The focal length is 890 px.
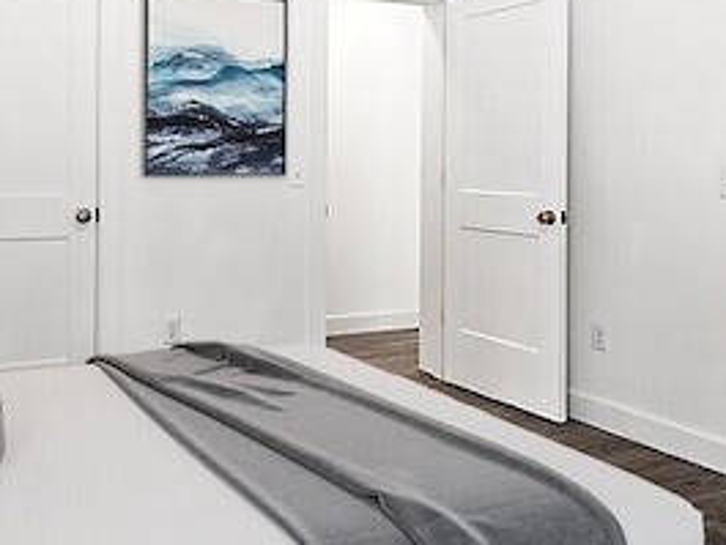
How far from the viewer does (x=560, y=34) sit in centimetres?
400

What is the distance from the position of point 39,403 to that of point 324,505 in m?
0.90

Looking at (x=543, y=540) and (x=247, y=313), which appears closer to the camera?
(x=543, y=540)

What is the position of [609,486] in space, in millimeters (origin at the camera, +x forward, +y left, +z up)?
(1785, -438, -386)

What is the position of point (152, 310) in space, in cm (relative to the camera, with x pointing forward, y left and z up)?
(389, 94, -17)

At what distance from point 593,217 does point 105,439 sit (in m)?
2.79

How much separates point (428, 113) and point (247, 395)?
297cm

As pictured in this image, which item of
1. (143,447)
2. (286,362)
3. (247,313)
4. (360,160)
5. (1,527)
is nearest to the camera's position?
(1,527)

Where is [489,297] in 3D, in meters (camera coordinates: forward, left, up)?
(4.45, -0.57, -0.11)

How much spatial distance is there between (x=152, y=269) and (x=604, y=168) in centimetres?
200

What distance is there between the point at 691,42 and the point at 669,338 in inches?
45.6

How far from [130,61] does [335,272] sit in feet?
8.76

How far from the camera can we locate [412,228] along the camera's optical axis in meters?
6.36

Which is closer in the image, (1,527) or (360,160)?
(1,527)

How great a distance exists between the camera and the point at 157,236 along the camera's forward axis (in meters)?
3.87

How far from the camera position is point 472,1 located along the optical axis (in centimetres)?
443

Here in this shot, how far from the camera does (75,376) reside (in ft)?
7.77

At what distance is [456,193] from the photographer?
463cm

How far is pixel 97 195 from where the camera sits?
3.68m

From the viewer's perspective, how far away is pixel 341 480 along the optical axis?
1.62m

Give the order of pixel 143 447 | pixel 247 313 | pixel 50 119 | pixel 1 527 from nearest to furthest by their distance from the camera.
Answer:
pixel 1 527 < pixel 143 447 < pixel 50 119 < pixel 247 313

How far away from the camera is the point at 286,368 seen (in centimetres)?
239

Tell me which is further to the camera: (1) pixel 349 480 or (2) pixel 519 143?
(2) pixel 519 143
